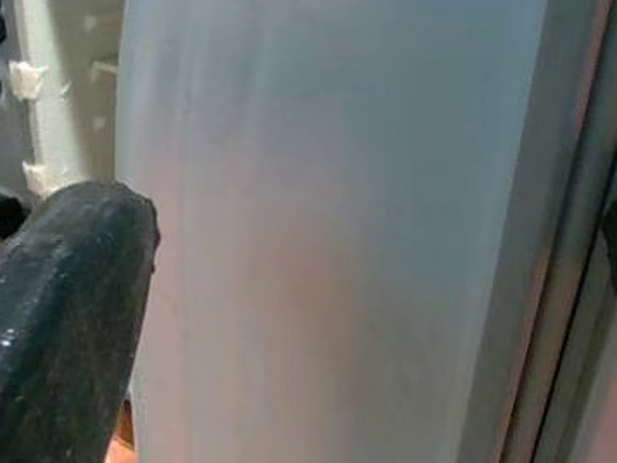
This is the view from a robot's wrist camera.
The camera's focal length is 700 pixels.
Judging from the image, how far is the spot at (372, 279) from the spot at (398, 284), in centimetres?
Around 0.6 centimetres.
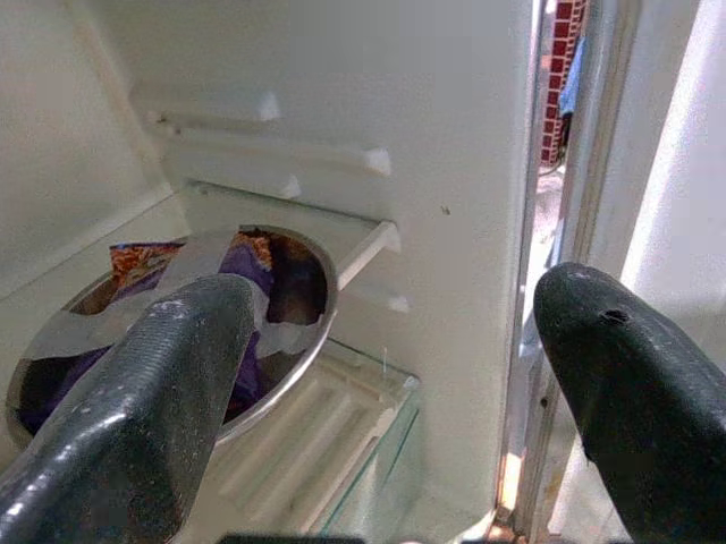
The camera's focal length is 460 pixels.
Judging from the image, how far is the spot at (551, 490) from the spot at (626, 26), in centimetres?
Around 41.9 centimetres.
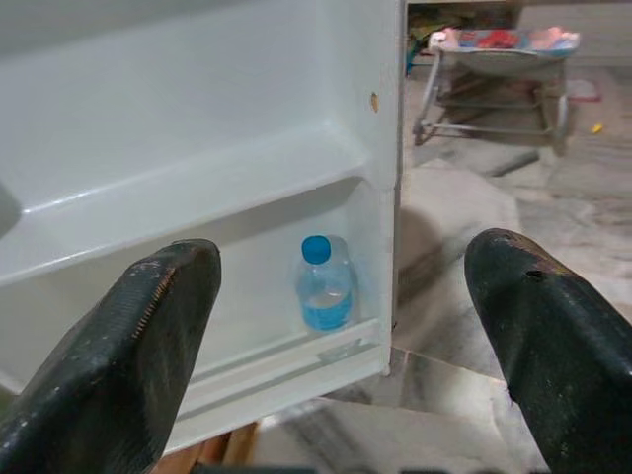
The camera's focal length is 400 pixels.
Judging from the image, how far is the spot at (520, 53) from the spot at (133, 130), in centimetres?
Around 108.6 centimetres.
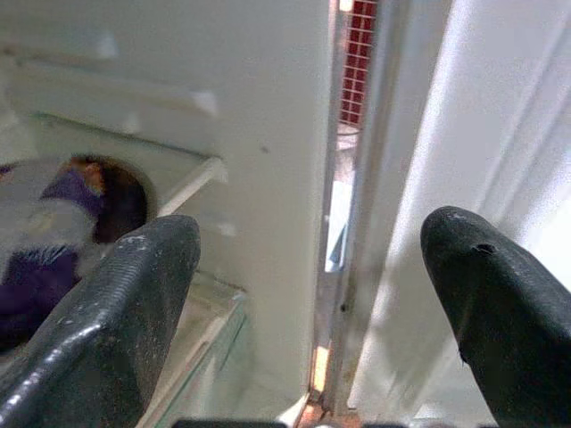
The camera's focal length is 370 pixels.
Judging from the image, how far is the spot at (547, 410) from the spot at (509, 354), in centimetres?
Around 1.0 centimetres.
